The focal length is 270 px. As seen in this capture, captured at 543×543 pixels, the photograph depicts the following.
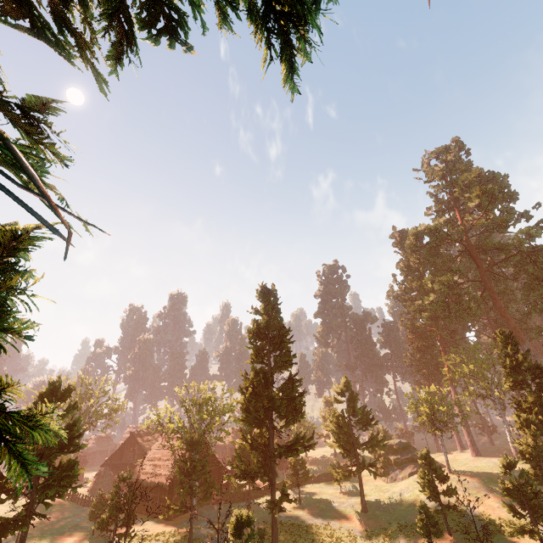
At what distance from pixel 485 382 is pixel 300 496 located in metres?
33.3

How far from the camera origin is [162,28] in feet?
16.7

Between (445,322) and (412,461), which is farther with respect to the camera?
(445,322)

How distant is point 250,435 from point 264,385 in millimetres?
5154

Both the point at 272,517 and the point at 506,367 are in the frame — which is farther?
the point at 506,367

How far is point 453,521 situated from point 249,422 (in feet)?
68.9

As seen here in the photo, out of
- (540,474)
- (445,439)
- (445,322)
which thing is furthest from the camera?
(445,439)

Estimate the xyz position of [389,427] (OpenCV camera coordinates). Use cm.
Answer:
(3387, 4455, 7769)

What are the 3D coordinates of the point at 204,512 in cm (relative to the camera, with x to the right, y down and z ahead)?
(-785, 2834, 3198)

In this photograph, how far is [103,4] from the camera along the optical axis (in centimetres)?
427

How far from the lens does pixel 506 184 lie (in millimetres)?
43438

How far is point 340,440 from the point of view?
34062 mm

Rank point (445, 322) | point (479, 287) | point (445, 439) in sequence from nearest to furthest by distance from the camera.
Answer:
point (479, 287) < point (445, 322) < point (445, 439)

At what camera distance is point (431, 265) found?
54.1 metres

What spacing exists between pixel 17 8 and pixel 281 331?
88.0 feet

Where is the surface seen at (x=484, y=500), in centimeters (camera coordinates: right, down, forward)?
(2183, 2349, 2789)

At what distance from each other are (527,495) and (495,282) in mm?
39218

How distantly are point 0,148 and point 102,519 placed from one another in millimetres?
32471

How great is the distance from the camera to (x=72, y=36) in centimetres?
369

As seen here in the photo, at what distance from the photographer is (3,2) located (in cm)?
370

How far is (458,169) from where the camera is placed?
50.1 metres

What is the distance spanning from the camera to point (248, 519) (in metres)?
14.8

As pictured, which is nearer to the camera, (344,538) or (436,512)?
(436,512)
